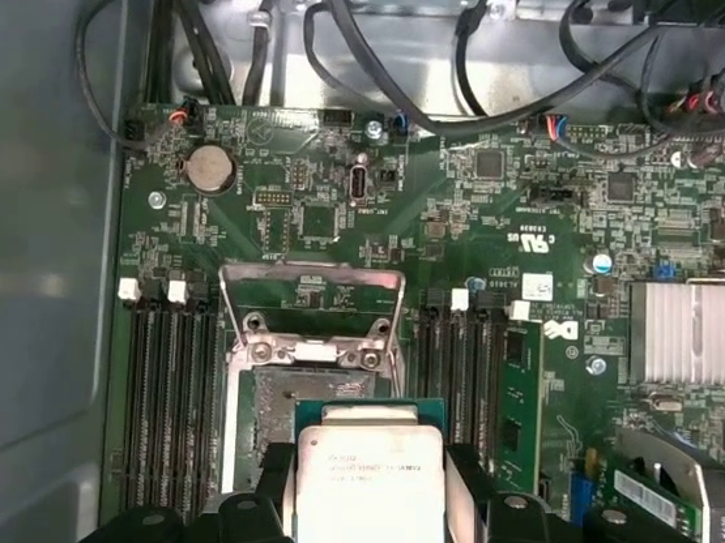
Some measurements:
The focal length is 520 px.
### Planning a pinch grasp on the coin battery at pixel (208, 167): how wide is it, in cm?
approximately 2.2 cm

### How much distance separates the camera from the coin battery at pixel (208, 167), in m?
approximately 0.223 m

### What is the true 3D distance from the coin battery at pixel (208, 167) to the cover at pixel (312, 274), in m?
approximately 0.065 m

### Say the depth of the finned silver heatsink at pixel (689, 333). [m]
approximately 0.210 m

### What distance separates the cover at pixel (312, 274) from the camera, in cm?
approximately 22.6 cm

